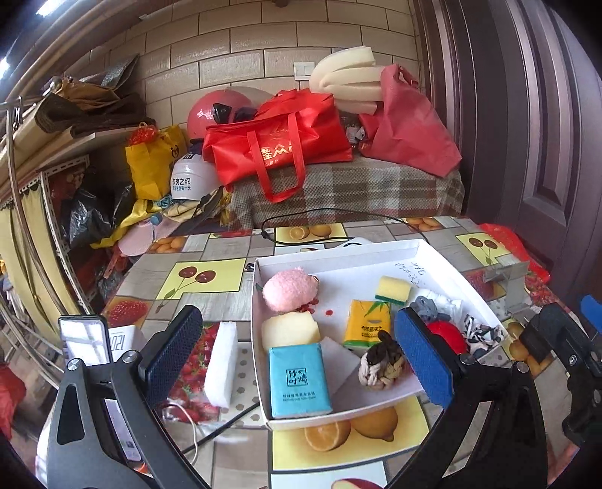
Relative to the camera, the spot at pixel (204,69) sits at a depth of 26.8in.
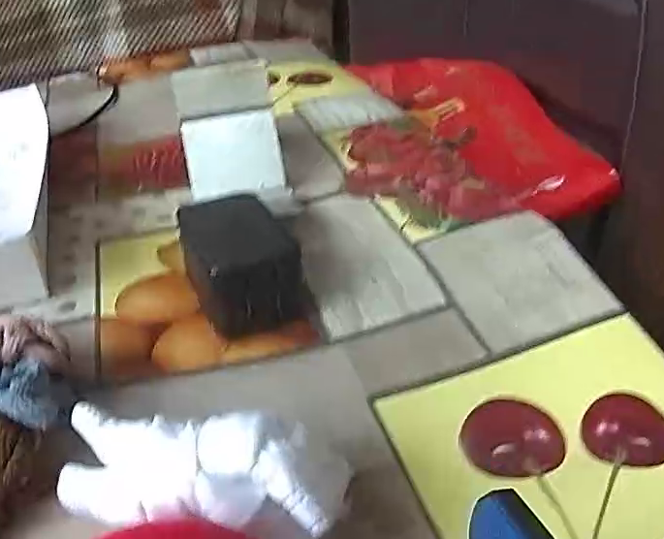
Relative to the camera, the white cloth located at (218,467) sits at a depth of 5.9in.
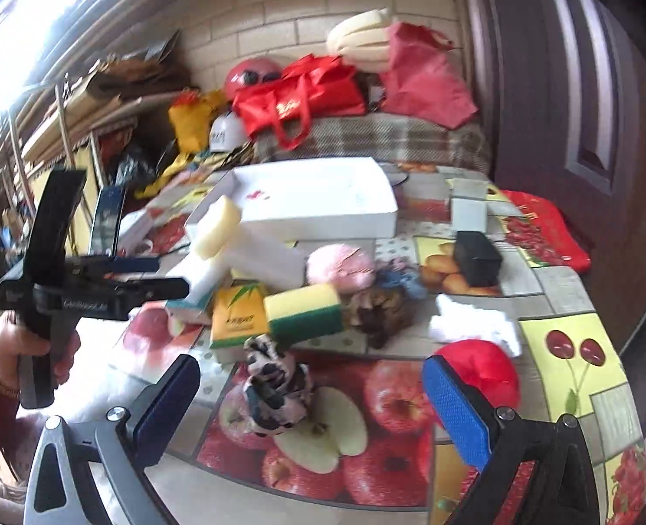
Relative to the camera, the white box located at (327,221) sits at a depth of 13.3in.
